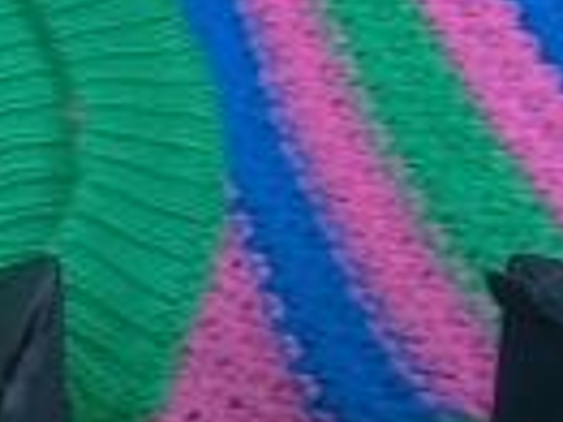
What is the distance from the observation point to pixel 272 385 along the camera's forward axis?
0.445ft

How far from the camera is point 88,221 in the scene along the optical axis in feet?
0.455

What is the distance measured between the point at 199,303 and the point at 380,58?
52 mm

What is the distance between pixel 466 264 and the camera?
0.476ft

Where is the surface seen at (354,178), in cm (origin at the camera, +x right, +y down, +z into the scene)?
(1.1, -0.5, 15.0)

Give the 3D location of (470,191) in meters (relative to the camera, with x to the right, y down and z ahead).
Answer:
(0.029, -0.003, 0.150)

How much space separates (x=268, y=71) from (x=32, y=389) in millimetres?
88

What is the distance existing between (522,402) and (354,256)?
5.2cm

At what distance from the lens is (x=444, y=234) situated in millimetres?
147

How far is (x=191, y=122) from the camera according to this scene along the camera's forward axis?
150 millimetres

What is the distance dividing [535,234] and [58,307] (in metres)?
0.080

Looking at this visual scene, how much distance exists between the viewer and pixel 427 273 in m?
0.144

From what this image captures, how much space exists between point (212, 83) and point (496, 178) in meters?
0.048

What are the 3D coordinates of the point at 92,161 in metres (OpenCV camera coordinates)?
(-0.030, -0.008, 0.144)

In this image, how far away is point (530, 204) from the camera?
0.149m

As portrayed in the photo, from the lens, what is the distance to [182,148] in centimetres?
14.7

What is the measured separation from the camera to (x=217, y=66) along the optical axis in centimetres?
15.6
